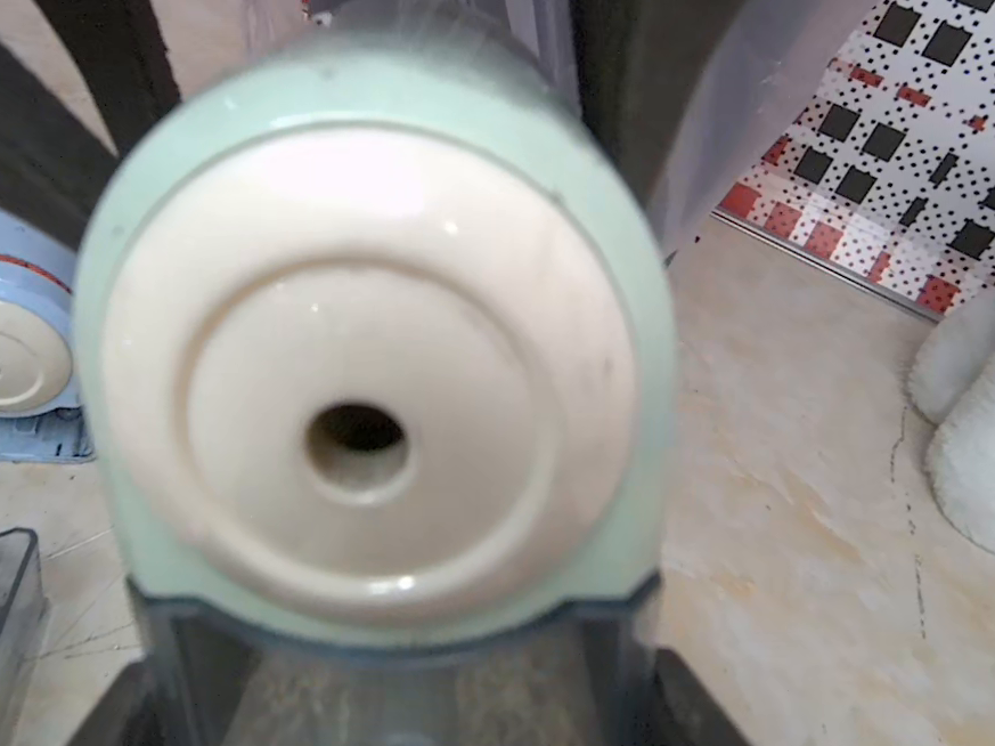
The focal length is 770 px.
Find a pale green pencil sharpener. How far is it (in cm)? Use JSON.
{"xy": [375, 325], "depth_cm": 5.9}
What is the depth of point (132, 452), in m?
0.066
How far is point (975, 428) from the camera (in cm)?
36.2
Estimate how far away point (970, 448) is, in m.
0.361
